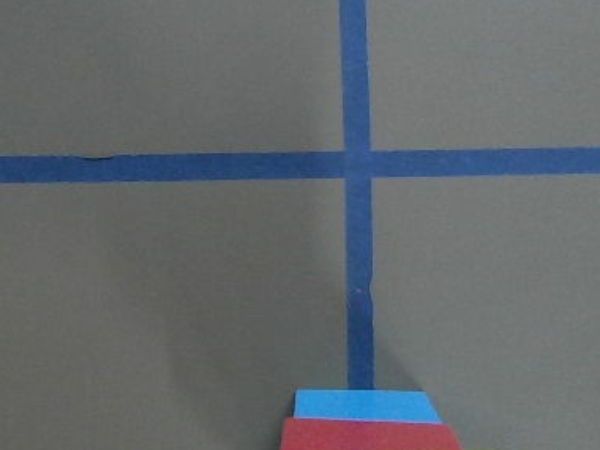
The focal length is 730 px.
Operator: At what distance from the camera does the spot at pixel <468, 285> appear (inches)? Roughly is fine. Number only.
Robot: 11
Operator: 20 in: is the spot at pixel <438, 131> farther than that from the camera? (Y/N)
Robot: N.
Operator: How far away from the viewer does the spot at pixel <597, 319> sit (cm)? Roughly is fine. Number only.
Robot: 27
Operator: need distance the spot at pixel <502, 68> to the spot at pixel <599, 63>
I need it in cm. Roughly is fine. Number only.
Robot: 4
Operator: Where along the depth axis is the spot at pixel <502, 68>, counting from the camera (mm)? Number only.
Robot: 269
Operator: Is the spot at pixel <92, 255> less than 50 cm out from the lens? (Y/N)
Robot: Y.
